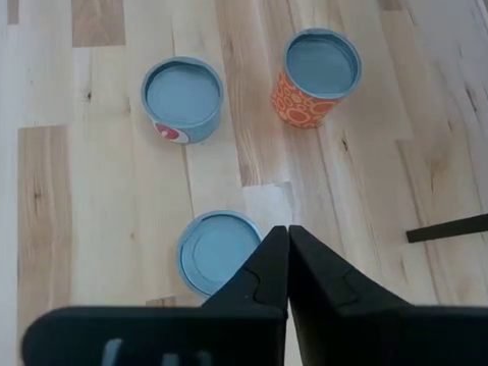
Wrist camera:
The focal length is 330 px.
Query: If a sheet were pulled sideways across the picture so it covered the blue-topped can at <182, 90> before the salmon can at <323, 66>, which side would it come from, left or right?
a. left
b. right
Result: a
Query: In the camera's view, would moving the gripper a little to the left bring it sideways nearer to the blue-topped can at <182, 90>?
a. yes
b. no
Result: a
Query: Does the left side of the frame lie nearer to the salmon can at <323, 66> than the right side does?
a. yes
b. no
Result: b
